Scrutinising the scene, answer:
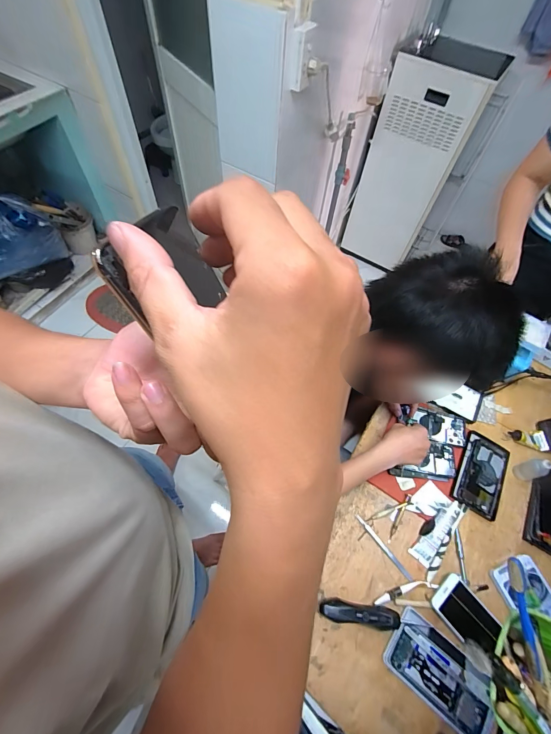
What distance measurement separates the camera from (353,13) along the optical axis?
114.2cm

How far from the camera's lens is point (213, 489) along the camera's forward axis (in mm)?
1306

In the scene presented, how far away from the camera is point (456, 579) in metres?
0.599

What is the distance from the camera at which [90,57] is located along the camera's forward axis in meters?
1.118

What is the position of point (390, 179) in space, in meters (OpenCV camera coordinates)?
(0.571, -0.928, 1.595)

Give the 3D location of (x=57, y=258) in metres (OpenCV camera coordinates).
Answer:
(-1.079, -0.538, 1.595)

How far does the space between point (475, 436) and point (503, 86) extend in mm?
1571

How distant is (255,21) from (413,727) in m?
1.431

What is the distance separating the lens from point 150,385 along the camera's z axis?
0.634 ft

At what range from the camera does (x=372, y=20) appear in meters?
1.056

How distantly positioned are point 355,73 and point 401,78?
0.769ft

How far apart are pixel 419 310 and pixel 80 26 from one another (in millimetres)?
1464

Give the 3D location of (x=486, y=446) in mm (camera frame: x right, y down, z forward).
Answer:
(479, 180, 729)

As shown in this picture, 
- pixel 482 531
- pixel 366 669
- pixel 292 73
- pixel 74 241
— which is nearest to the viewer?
pixel 366 669

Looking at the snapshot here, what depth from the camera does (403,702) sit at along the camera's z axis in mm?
525

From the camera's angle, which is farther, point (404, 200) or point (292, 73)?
point (404, 200)

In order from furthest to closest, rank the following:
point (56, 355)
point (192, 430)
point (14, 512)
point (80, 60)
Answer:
1. point (80, 60)
2. point (56, 355)
3. point (14, 512)
4. point (192, 430)

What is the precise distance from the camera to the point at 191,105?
47.74 inches

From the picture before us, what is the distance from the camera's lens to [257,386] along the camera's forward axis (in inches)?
4.50

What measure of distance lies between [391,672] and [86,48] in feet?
6.182

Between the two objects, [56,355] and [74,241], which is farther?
[74,241]

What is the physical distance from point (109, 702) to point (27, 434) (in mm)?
308

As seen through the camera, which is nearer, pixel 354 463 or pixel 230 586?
pixel 230 586
